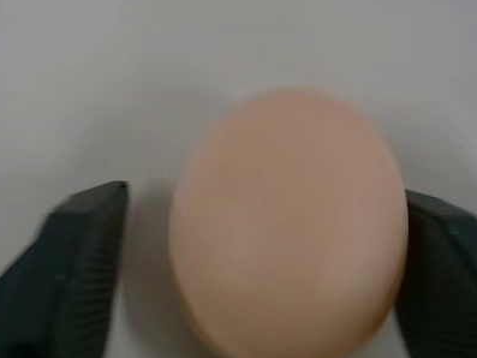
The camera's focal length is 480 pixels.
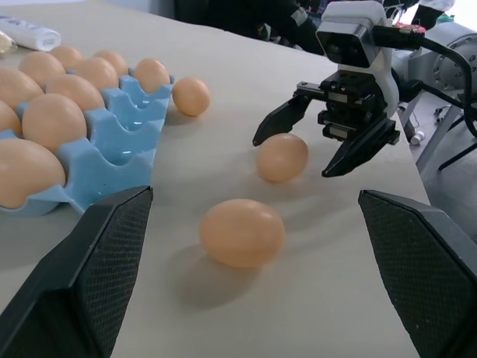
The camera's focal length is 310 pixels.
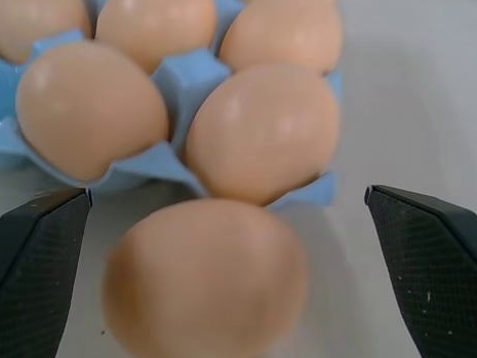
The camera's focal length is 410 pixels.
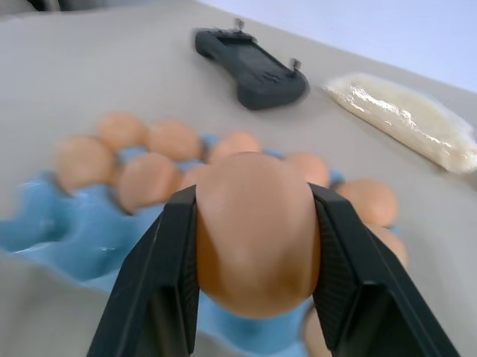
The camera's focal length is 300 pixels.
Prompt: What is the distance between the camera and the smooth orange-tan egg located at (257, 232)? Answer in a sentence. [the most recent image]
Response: Looking through the camera, the smooth orange-tan egg located at (257, 232) is about 71 mm away.

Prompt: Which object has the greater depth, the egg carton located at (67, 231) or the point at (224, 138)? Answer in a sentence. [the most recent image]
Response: In terms of distance to the camera, between the egg carton located at (67, 231) and the point at (224, 138) the larger belongs to the point at (224, 138).

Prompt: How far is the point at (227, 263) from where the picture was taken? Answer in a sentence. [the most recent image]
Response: The range from the camera to the point at (227, 263) is 72 mm.

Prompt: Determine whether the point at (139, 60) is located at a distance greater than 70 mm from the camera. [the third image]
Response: Yep.

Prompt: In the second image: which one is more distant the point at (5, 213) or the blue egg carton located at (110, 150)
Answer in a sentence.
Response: As for the point at (5, 213) and the blue egg carton located at (110, 150), the farther away is the blue egg carton located at (110, 150).

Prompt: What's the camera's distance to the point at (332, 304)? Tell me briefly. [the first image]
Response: The point at (332, 304) is at a depth of 74 mm.

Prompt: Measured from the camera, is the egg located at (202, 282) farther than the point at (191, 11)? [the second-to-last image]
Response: Nope.

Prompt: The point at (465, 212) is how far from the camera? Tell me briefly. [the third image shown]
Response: The depth at the point at (465, 212) is 78 mm.

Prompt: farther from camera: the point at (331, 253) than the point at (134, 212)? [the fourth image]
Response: Nope.

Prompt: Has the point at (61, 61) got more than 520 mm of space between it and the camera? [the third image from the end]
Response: Nope.

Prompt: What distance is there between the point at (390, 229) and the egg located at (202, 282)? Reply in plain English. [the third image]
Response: Straight-line distance, the point at (390, 229) to the egg located at (202, 282): 47 mm.

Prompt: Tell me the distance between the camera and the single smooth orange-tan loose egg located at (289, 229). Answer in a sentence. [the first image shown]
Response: The depth of the single smooth orange-tan loose egg located at (289, 229) is 77 mm.

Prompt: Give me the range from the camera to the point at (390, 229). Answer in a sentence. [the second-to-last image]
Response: The photo places the point at (390, 229) at a depth of 98 mm.

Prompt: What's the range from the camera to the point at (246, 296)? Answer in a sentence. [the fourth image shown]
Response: Looking through the camera, the point at (246, 296) is about 72 mm away.

